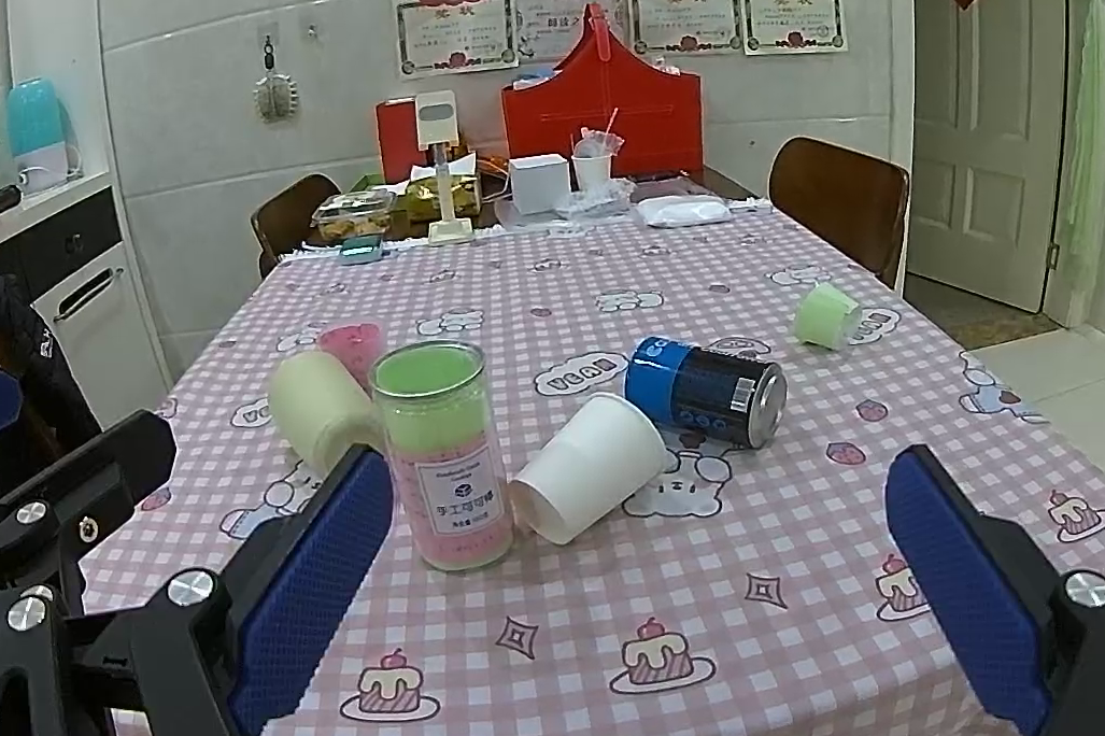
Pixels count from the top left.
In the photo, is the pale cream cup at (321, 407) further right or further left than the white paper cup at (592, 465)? left
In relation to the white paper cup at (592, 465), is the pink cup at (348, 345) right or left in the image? left
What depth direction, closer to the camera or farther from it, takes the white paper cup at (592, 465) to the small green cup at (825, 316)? farther
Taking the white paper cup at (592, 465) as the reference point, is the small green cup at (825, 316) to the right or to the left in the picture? right
